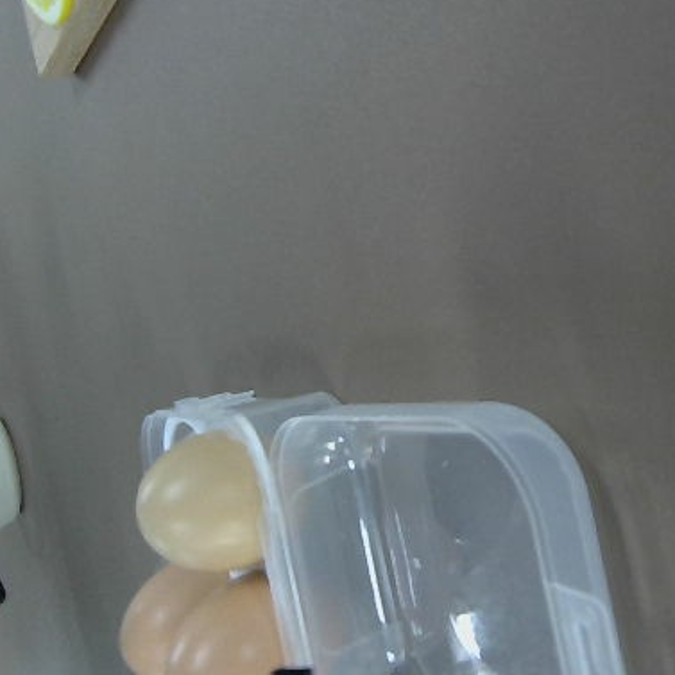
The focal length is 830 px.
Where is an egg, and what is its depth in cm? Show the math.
Position in the image: (197, 500)
Edges: (196, 436), (200, 568)
Span in the image = sqrt((200 - 196)^2 + (568 - 436)^2) = 132 px
Physical span ≈ 3.8 cm
Depth = focal length * physical span / span in the image = 830 * 3.8 / 132 = 23.9 cm
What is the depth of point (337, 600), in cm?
24.0
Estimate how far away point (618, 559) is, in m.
0.185
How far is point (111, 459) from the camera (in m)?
0.494
